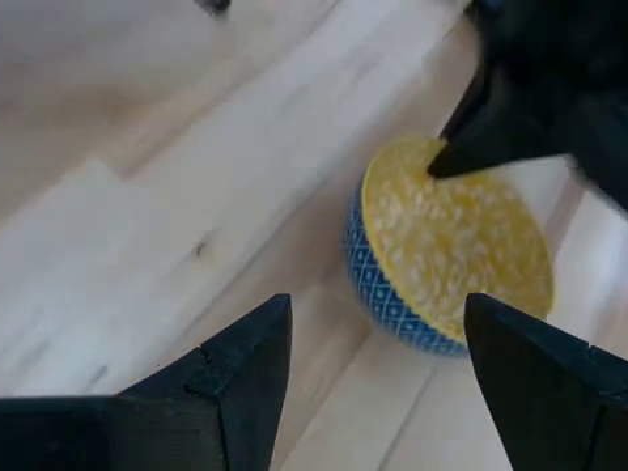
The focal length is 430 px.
The spot at pixel (348, 366) — depth in cm? Return JSON.
Answer: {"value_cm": 24.1}
The spot at pixel (115, 114) — depth in cm? Return JSON.
Answer: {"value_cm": 24.8}
The spot at pixel (340, 38) — depth in cm? Return JSON.
Answer: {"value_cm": 32.4}
The spot at pixel (139, 370) — depth in cm? Return JSON.
Answer: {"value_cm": 20.8}
The spot at pixel (233, 309) — depth in cm? Return JSON.
Answer: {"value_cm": 23.2}
The spot at pixel (374, 335) — depth in cm? Return JSON.
Answer: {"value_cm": 25.2}
How far is it from the spot at pixel (340, 38) over to the spot at pixel (115, 114) in cm? Return JSON.
Answer: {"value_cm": 17.4}
Please give distance of the spot at pixel (233, 309) from the spot at pixel (374, 335). (Unit: cm) Return JSON.
Answer: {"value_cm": 8.5}
